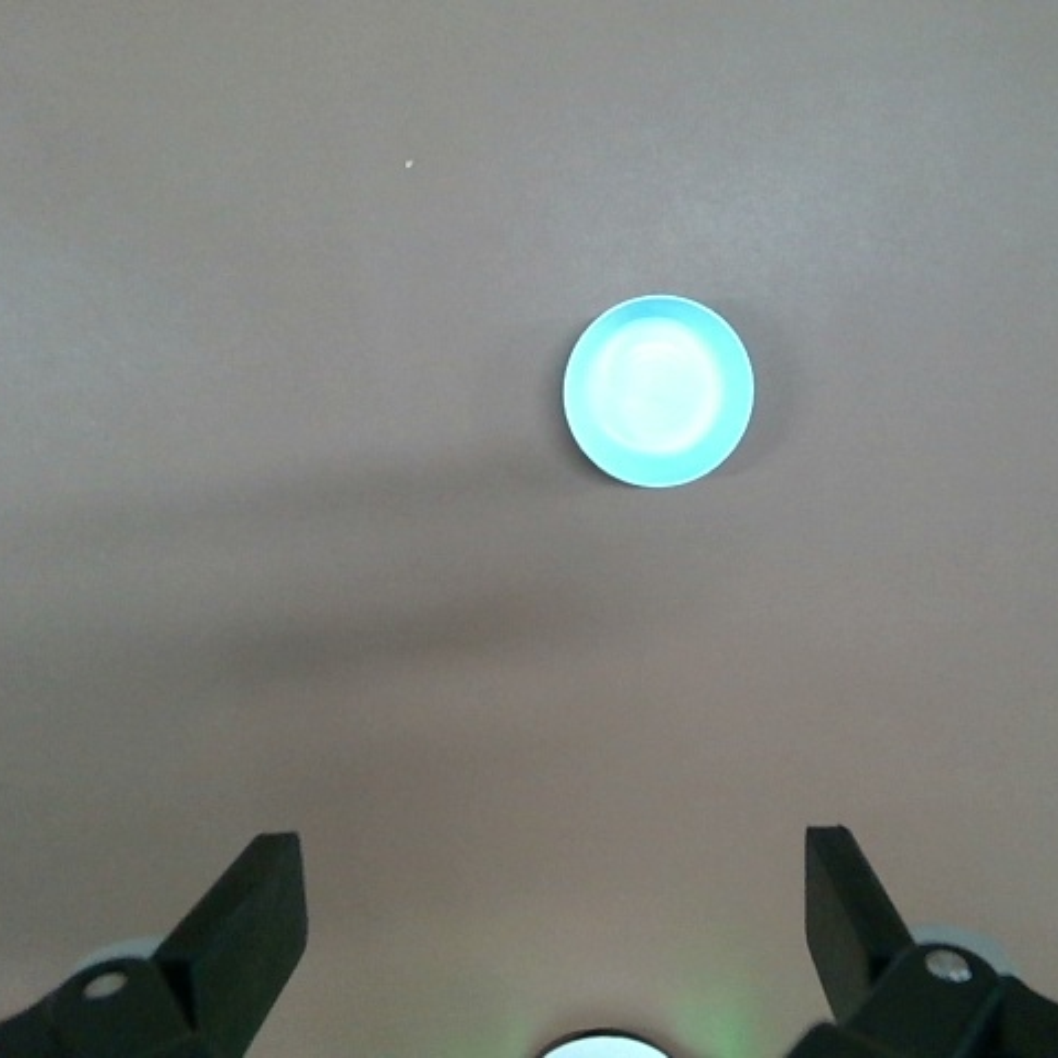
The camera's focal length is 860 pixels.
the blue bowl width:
12.1 cm
